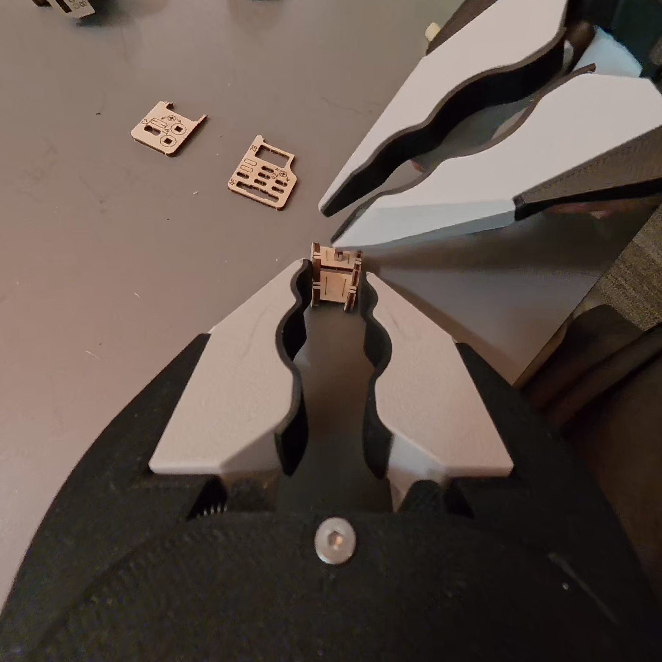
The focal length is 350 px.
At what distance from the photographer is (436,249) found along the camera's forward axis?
17.5 cm

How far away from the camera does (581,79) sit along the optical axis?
90 mm

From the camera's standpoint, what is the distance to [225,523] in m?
0.06

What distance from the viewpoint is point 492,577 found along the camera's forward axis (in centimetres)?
4.9

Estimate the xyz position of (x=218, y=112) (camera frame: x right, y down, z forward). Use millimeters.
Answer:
(-59, -116, 176)

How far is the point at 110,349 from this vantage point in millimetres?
135

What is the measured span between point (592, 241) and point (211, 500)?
236mm

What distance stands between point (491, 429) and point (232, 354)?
2.47 inches

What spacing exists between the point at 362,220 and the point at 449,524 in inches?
3.88

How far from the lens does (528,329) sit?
6.74 inches

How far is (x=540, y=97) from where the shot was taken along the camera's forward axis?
3.72 inches

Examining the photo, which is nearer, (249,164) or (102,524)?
(102,524)

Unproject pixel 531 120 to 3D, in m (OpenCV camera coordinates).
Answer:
(0.059, -0.063, 0.096)

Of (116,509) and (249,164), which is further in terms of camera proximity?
(249,164)

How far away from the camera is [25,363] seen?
129 millimetres

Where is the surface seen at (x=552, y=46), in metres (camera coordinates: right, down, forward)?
(0.065, -0.084, 0.093)

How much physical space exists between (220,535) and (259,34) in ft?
0.84

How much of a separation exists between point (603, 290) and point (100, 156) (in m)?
1.48

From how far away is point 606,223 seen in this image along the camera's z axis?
0.20 meters

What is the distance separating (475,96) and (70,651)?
0.506 feet
